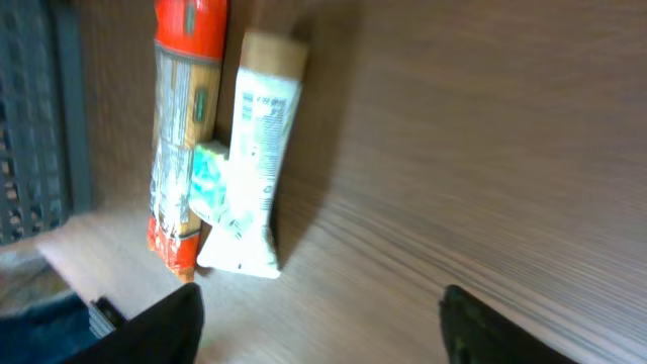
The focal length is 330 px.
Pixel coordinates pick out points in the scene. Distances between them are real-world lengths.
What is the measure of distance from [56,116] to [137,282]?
266 mm

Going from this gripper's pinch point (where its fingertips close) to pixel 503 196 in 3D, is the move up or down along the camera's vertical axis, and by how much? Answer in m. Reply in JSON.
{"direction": "up", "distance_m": 0.025}

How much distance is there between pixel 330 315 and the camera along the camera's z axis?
0.936 feet

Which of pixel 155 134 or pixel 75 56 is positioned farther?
pixel 75 56

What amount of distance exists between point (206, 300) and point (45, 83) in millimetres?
369

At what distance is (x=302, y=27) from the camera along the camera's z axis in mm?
258

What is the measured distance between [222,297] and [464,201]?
0.937 feet

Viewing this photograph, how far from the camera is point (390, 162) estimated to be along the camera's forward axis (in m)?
0.234

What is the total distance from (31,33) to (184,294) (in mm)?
522

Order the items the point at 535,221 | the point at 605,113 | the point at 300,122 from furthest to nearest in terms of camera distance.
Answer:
the point at 300,122 → the point at 535,221 → the point at 605,113

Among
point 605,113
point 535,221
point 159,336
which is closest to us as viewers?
point 159,336

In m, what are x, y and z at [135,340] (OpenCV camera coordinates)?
(-0.035, 0.031, 0.062)

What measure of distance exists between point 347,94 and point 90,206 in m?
0.506

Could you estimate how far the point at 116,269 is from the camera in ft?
1.723

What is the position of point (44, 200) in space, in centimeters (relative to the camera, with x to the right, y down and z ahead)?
(-40.3, 2.9, 47.5)

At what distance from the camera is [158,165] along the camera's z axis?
0.333m

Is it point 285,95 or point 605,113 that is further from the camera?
point 285,95

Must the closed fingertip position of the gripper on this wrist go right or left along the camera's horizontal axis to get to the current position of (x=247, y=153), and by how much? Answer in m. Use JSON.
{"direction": "left", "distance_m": 0.056}

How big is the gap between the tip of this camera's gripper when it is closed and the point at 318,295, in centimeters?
20.5

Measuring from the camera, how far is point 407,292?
24.0 centimetres

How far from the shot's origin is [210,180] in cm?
30.3

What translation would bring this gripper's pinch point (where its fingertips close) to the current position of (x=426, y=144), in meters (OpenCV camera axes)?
(0.070, -0.059, 0.123)

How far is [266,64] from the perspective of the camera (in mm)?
231

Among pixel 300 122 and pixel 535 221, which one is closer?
pixel 535 221

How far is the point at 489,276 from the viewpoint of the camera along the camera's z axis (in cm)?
20.6

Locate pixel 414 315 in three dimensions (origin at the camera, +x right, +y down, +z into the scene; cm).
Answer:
(6.9, 9.9, 24.0)

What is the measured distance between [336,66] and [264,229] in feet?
0.463
